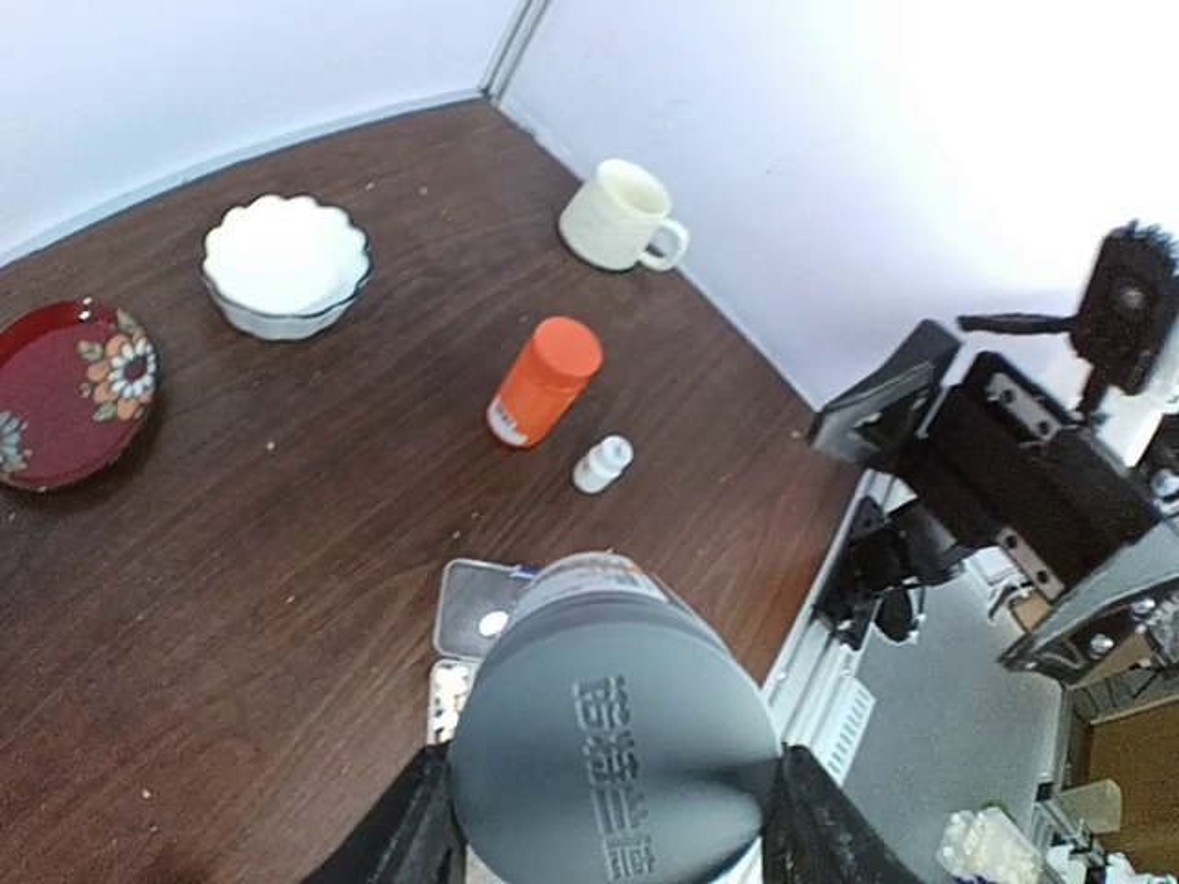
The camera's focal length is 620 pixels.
Vertical direction in the photo, the cream mug to the orange bottle: down.
The cream mug at (608,225) reaches the white scalloped bowl at (284,271) after moving, by the camera's directions, 271 millimeters left, 87 millimeters down and 161 millimeters back.
If the robot picked up the white scalloped bowl at (284,271), it would carry it to the orange bottle by moving it to the right in the frame.
